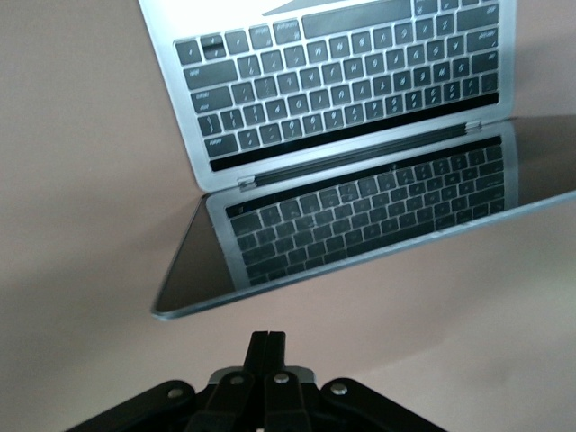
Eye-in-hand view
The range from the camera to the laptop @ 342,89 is 0.297 m.
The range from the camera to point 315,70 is 0.287 m.
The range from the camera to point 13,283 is 0.308 m.
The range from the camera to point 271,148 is 0.303 m.
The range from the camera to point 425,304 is 0.402 m.
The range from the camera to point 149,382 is 0.371 m.
